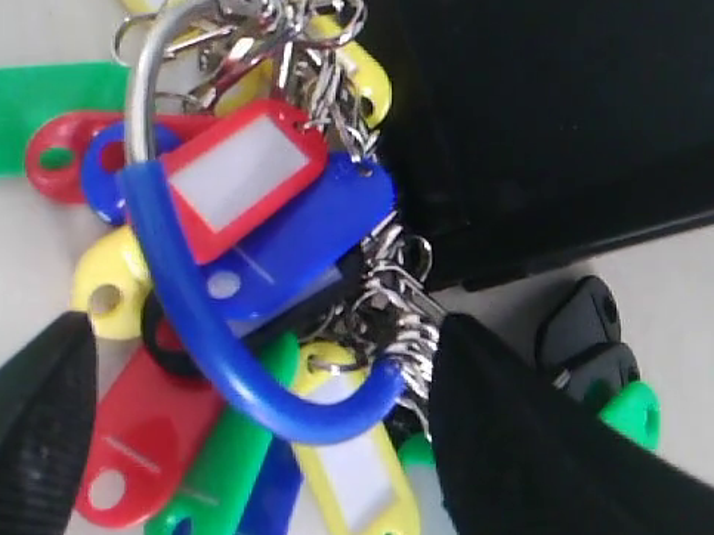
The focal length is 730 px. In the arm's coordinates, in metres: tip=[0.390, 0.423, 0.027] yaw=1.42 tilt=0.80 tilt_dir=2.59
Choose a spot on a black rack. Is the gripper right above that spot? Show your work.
Black rack: at (541, 37)
Where the gripper would land: (227, 375)
Offset right in the image ≈ 0.047 m
Offset up in the image ≈ 0.062 m
Image right, in the arm's axes = (cos(yaw), sin(yaw)) = (cos(1.42), sin(1.42)) = (0.150, 0.989)
Image up, in the arm's axes = (-sin(yaw), cos(yaw)) = (-0.989, 0.150)
Move = offset right * image right + offset up * image up = 0.047 * (0.150, 0.989) + 0.062 * (-0.989, 0.150) = (-0.054, 0.056) m
Target = tip + move = (0.390, 0.423) + (-0.054, 0.056) = (0.336, 0.479) m
Distance to move = sqrt((-0.054)^2 + 0.056^2) = 0.078 m
Lined up (within 0.02 m)? 0.078 >= 0.02, so no
